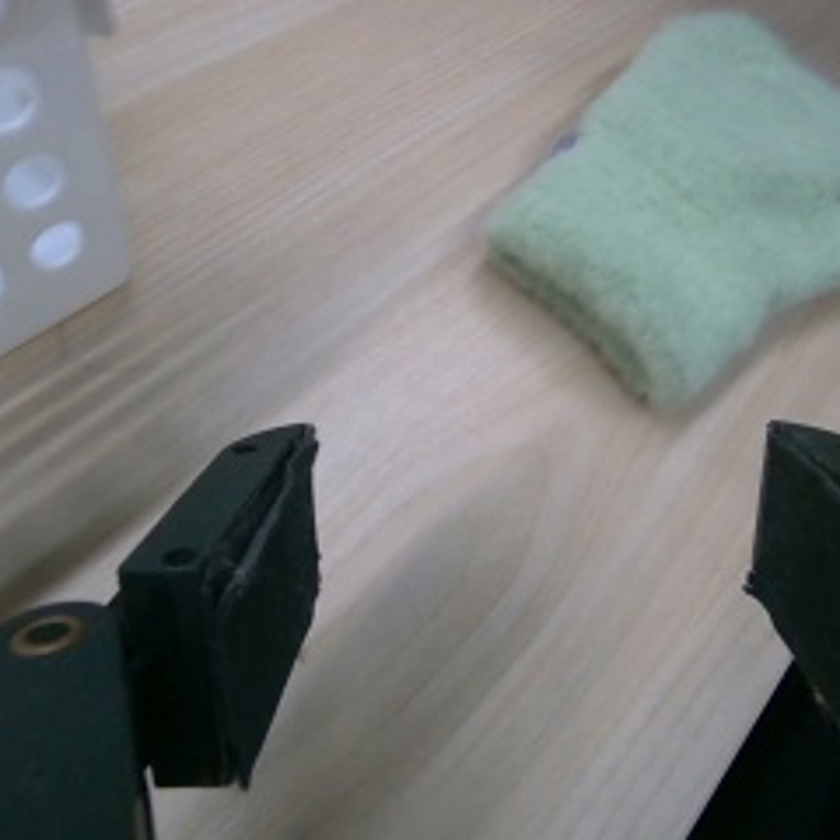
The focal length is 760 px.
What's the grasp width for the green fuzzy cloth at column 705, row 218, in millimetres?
~67mm
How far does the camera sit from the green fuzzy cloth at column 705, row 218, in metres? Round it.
~0.17m
